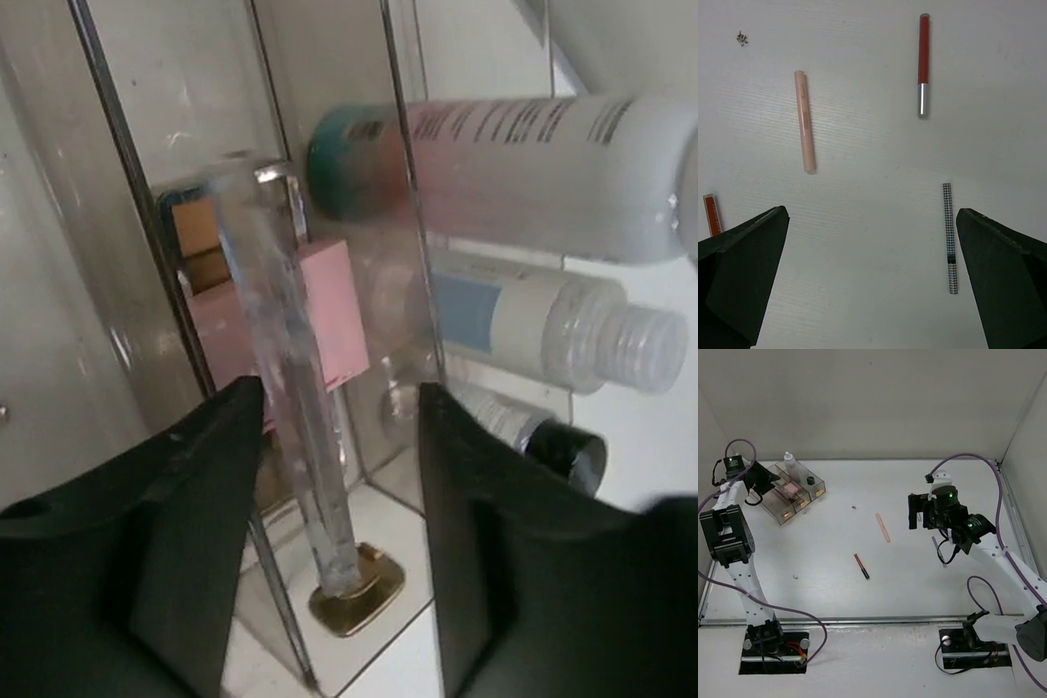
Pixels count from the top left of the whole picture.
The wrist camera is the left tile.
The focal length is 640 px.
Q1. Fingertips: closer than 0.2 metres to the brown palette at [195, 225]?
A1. yes

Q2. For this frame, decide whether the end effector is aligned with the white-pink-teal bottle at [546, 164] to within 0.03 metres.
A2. no

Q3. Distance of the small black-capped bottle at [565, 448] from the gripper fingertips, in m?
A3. Looks like 0.115 metres.

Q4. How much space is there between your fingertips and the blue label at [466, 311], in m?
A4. Estimated at 0.087 metres.

